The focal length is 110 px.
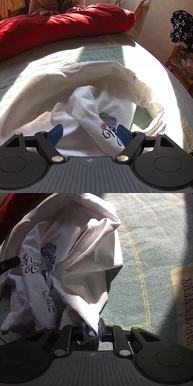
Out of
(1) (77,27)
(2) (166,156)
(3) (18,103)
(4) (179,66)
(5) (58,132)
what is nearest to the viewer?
(2) (166,156)

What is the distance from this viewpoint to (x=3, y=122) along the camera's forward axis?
0.171m

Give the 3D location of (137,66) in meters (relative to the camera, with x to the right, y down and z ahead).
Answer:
(0.166, -0.120, 0.417)

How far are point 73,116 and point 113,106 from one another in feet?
0.327

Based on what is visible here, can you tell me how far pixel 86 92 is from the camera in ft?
0.759

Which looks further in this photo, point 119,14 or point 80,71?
point 119,14

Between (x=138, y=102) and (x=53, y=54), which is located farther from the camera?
(x=53, y=54)

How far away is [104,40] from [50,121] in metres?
0.465

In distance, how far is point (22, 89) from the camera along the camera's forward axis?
0.202 m

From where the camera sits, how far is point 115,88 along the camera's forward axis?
289 mm

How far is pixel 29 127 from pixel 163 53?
1.618 metres

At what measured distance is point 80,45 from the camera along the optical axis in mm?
444

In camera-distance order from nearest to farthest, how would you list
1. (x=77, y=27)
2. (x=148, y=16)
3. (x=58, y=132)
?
(x=58, y=132), (x=77, y=27), (x=148, y=16)

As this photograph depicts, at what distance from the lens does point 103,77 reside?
0.295m

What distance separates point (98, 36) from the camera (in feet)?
1.759

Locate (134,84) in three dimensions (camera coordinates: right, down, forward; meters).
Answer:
(0.102, -0.033, 0.281)

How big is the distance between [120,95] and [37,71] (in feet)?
0.877

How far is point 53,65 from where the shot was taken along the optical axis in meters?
0.340

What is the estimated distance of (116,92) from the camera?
0.930 ft

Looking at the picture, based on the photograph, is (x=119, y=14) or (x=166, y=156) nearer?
(x=166, y=156)

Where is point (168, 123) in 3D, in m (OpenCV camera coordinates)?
(0.221, 0.080, 0.278)

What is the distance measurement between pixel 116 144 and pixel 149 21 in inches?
68.03

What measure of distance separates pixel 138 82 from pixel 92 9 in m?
0.537
